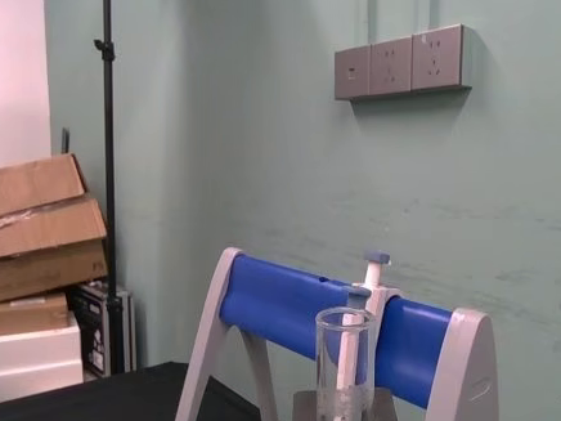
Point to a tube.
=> 342,406
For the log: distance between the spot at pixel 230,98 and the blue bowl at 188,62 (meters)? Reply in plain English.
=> I don't see any blue bowl in this image.
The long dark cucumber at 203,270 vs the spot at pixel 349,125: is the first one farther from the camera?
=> I don't see any long dark cucumber in this image.
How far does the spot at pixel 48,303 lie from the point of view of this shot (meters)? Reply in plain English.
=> The spot at pixel 48,303 sits 1.77 metres from the camera.
